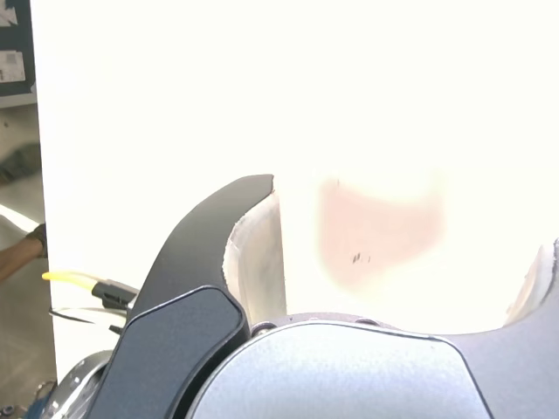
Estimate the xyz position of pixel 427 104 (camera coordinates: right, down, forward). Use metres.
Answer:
(0.086, -0.060, 0.193)

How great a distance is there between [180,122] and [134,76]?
0.043 m

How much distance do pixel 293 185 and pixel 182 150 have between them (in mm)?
84

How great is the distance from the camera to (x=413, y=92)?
0.192m

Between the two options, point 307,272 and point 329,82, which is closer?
point 329,82

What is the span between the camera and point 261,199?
9.9cm

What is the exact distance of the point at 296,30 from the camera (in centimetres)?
19.4

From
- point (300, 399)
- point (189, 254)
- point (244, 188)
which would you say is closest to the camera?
point (300, 399)

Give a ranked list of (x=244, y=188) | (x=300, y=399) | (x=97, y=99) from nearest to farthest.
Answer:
(x=300, y=399), (x=244, y=188), (x=97, y=99)

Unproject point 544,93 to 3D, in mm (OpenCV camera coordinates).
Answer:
(140, -61, 177)

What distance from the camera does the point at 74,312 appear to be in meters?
0.327

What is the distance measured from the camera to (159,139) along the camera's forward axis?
0.804 ft

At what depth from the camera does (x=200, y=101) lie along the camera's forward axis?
0.742ft

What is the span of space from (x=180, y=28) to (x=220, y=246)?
0.595 feet

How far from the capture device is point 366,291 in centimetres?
25.4

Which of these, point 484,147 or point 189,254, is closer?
point 189,254

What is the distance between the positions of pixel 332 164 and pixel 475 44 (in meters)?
0.099

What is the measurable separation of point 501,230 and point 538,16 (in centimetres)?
11.8

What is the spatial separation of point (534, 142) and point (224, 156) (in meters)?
0.187

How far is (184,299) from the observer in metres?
0.073

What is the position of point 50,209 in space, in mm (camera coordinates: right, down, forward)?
(-203, 0, 302)

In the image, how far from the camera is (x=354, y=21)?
185 millimetres

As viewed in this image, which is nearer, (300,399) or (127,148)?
(300,399)
